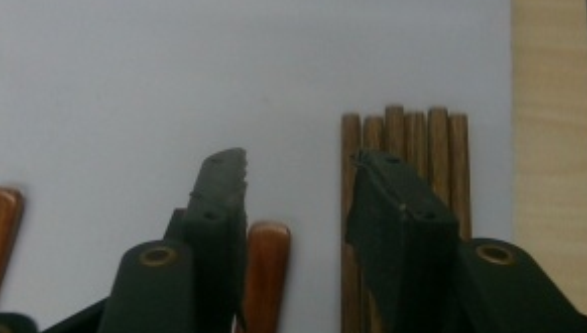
What's the camera's distance to the spoon handle at pixel (261, 305)?
A) 8.3 centimeters
B) 14.9 centimeters
Answer: B)
Is the gap between the camera and the point at (281, 223) smaller than 7 centimeters?
A) No
B) Yes
Answer: A)
distance the spoon handle at pixel (261, 305) and the point at (212, 43)
A) 115.7 centimeters
B) 24.0 centimeters
C) 10.9 centimeters
D) 52.7 centimeters
Answer: C)
